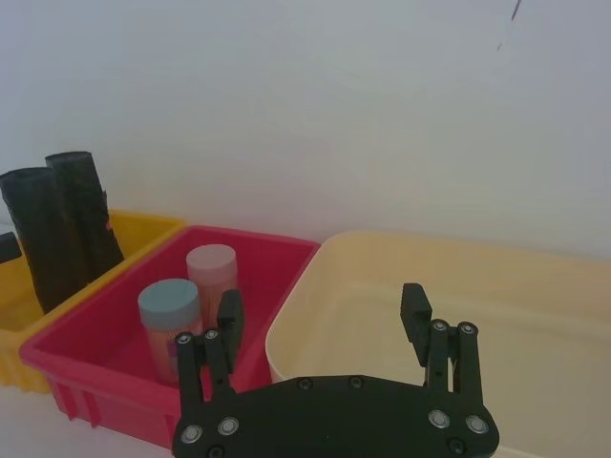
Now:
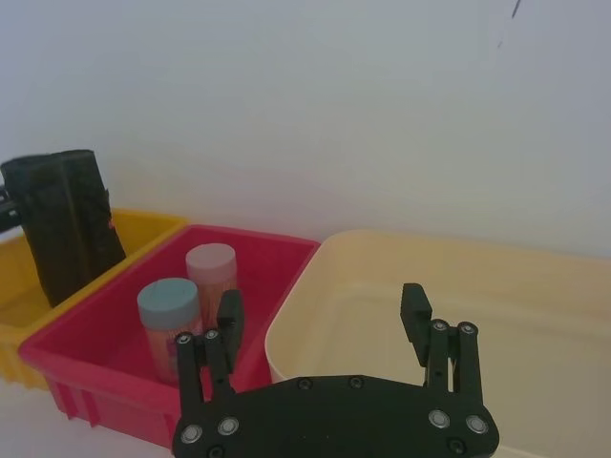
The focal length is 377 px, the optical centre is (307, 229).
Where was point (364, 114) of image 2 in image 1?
[363, 114]
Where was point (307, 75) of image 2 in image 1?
[307, 76]
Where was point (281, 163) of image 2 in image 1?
[280, 164]
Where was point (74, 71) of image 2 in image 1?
[73, 72]
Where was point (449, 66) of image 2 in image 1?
[448, 67]
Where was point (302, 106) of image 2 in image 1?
[301, 107]
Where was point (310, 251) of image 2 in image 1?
[310, 252]
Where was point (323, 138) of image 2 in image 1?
[322, 139]
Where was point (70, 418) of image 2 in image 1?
[71, 419]
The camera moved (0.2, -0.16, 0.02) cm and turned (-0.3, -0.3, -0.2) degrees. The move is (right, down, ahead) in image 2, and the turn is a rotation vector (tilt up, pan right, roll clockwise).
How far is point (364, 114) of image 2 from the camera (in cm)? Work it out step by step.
Same point in image 1: (363, 114)
Lens distortion: small
With the camera's turn undone = (363, 114) rotated by (0.3, 0.3, 0.2) degrees = (366, 112)
Shift in x = 366 − 364 = 2 px, too small to triangulate
Estimated depth ≈ 42.6 cm
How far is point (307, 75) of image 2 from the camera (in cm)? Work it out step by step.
Same point in image 1: (307, 76)
Lens distortion: small
With the camera's turn undone = (307, 76) rotated by (0.3, 0.3, 0.2) degrees = (310, 74)
Shift in x = 310 − 307 = 3 px, too small to triangulate
Estimated depth ≈ 42.4 cm
